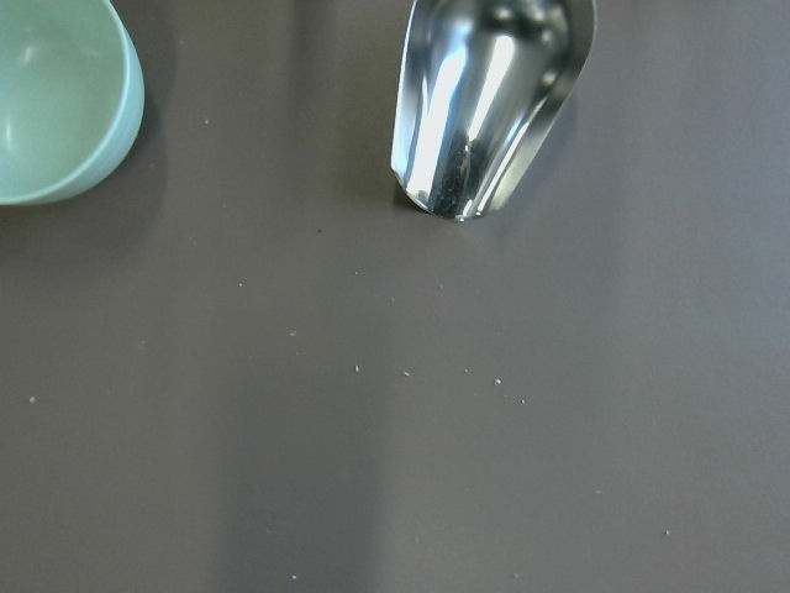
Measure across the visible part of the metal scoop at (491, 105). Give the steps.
True size ≈ 8.5 cm
Opposite edges: (399, 95), (557, 113)
Size in the image = √((557 − 399)² + (113 − 95)²) = 159 px
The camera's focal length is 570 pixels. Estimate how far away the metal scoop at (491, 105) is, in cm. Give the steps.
Distance = focal length × true size / size in the image = 570 × 8.5 / 159 = 30.5 cm
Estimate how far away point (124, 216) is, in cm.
34.6
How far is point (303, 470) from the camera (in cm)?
32.6
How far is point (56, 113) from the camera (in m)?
0.351
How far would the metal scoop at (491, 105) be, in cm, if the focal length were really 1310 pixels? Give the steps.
Distance = focal length × true size / size in the image = 1310 × 8.5 / 159 = 70.0 cm
